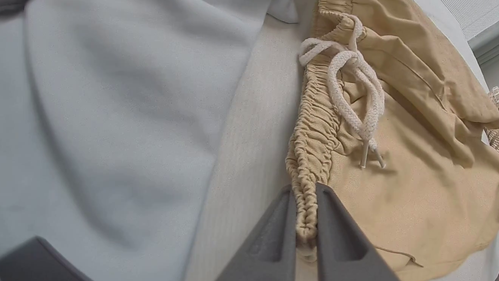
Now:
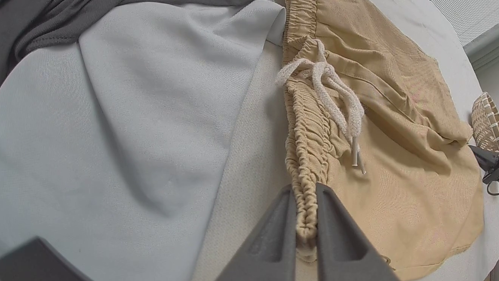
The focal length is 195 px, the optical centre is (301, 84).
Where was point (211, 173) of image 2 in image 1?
[189, 192]
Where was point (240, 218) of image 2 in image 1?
[233, 249]
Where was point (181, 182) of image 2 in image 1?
[145, 206]
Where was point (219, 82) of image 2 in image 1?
[203, 62]
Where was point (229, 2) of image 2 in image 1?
out of view
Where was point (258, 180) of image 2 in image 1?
[257, 197]
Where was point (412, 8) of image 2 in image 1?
out of view
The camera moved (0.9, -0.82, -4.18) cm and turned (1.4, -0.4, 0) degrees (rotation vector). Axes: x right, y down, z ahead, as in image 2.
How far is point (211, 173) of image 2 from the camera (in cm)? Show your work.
Match in image 1: (189, 192)
Lens distortion: too large to triangulate
Depth by eye ≈ 11.6 cm
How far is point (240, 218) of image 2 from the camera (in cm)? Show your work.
Match in image 1: (233, 249)
Lens distortion: too large to triangulate
Depth by eye ≈ 11.7 cm
